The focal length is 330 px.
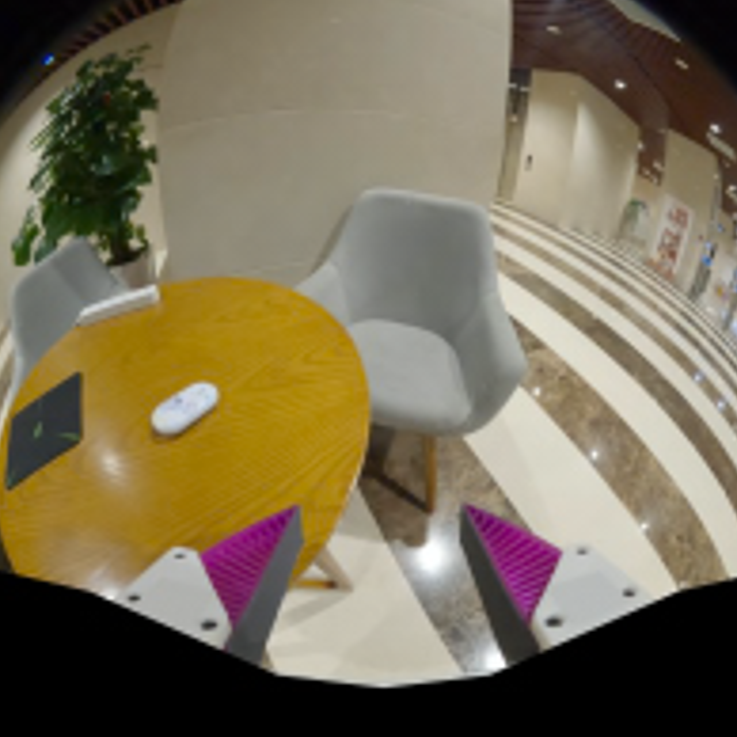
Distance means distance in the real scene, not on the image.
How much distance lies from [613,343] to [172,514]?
304.7 cm

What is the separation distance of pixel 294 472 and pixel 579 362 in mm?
2247

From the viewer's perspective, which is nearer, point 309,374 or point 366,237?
point 309,374

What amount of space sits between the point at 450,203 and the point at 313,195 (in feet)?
1.616

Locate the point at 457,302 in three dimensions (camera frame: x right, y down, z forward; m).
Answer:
(0.311, -0.236, 1.125)

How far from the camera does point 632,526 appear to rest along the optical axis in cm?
103.7

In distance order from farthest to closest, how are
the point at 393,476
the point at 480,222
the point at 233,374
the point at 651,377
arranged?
the point at 651,377, the point at 393,476, the point at 480,222, the point at 233,374

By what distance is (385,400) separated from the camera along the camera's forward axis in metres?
0.857

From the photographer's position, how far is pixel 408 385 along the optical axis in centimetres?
90.9

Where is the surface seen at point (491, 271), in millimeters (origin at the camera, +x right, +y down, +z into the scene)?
(422, -341, 1064)

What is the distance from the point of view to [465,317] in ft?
3.635

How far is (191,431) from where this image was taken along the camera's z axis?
387 millimetres

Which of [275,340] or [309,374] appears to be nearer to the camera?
[309,374]

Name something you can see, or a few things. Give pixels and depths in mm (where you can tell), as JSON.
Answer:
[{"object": "potted plant", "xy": [96, 161]}, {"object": "round yellow wooden table", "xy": [226, 450], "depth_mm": 371}, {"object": "grey chair", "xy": [423, 298], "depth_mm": 1171}, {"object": "wide pale column", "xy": [321, 96]}, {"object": "white mouse", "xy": [188, 408], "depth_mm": 390}]

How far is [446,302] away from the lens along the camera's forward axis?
3.751 ft

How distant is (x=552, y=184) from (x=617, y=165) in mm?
2088

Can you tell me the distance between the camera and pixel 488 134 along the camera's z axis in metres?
1.150

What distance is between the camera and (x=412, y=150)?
1110 millimetres
